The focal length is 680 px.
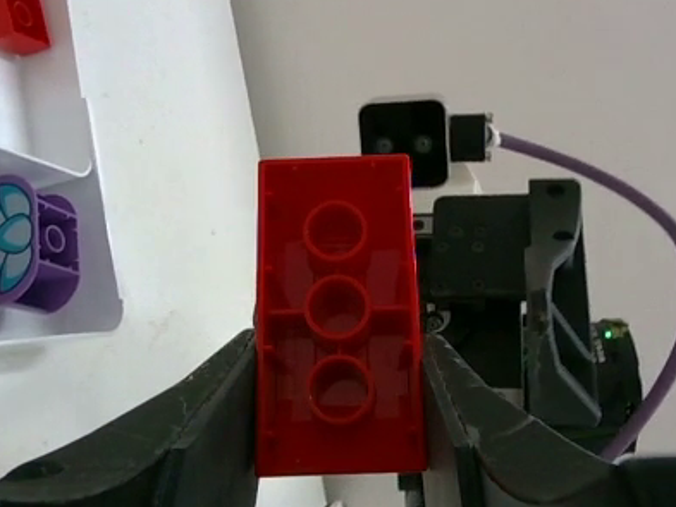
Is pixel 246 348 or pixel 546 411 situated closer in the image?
pixel 246 348

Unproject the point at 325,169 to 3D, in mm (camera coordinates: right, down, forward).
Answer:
(-2, -18, 145)

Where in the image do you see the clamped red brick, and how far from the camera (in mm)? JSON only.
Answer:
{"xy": [341, 313], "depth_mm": 137}

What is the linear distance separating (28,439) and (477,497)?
327mm

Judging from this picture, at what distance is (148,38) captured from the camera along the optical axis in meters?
0.580

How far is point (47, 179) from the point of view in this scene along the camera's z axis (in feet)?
1.174

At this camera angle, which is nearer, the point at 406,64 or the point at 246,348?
the point at 246,348

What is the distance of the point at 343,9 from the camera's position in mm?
839

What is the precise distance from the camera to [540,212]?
0.262 m

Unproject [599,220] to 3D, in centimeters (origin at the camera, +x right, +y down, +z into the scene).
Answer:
(30.2, -3.8, 76.0)

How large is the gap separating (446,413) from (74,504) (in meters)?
0.058

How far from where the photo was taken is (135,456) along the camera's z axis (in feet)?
0.264

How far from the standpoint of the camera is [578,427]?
0.735ft

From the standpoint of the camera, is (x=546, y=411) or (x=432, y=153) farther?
(x=432, y=153)

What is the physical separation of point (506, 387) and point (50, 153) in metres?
0.278

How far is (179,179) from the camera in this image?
1.900 feet

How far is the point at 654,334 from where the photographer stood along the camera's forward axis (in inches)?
29.07

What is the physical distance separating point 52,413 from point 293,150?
0.534 meters
